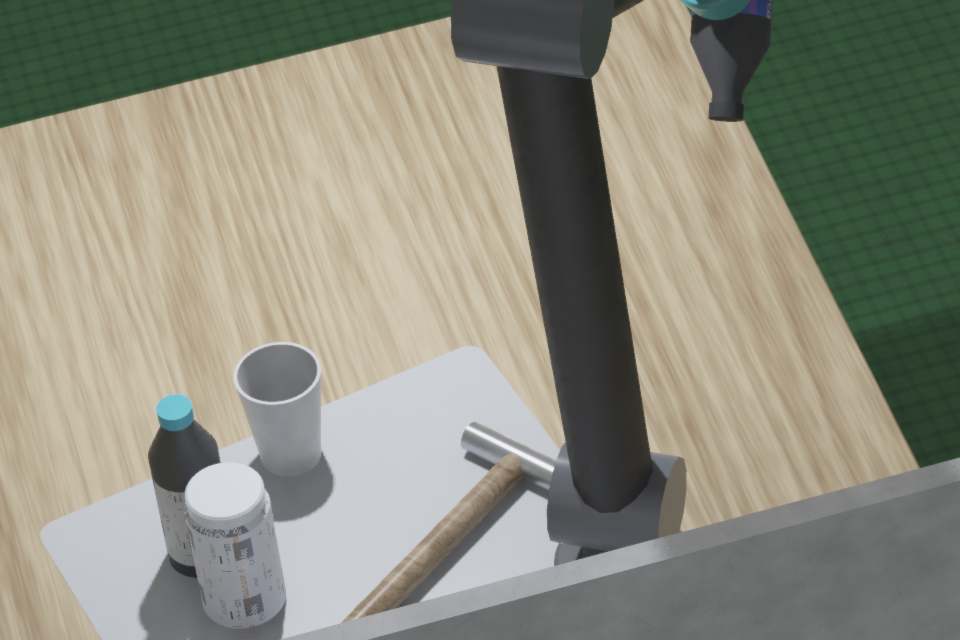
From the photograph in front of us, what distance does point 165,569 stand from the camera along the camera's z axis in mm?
3502

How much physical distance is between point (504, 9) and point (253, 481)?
2.139 feet

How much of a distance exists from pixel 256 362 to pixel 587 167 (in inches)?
24.57

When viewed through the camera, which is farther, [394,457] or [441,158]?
[441,158]

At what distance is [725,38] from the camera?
346.4 cm

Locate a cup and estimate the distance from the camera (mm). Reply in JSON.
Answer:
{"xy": [282, 405], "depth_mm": 3491}

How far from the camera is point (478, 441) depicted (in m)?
3.547

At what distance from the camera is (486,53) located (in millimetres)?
2890

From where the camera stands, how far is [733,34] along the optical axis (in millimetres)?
3463

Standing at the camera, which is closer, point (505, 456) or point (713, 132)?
point (505, 456)

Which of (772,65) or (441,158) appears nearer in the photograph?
(441,158)

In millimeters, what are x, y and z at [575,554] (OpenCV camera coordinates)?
(80, 197, 3426)

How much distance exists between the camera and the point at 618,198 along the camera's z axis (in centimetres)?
378.8

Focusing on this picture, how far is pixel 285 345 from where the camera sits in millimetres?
3541

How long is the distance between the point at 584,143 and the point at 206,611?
673 mm

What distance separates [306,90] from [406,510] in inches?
22.47

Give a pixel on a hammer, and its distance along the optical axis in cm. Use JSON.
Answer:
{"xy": [462, 515], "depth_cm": 348.4}

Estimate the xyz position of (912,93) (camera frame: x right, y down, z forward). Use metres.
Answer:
(0.547, -0.286, 5.165)

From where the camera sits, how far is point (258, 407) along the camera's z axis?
3.498 m
